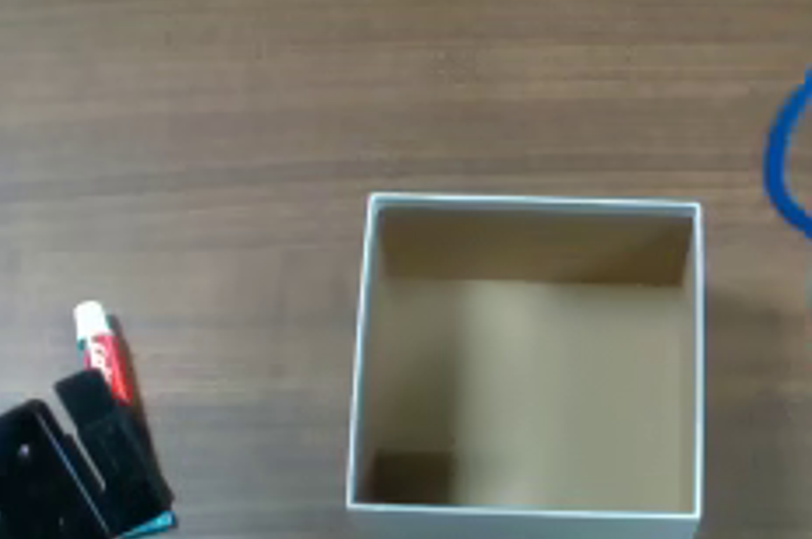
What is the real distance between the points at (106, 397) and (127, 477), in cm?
3.4
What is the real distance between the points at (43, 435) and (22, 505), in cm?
2.9
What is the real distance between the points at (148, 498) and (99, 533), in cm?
2.7
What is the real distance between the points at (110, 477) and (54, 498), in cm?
2.7
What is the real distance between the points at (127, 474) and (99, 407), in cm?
3.0
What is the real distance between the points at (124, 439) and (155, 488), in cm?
2.4
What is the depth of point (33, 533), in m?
0.641
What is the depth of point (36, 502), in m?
0.640
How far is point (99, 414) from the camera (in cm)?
65.8
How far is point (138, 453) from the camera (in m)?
0.655
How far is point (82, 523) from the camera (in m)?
0.642
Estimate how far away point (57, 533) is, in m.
0.643
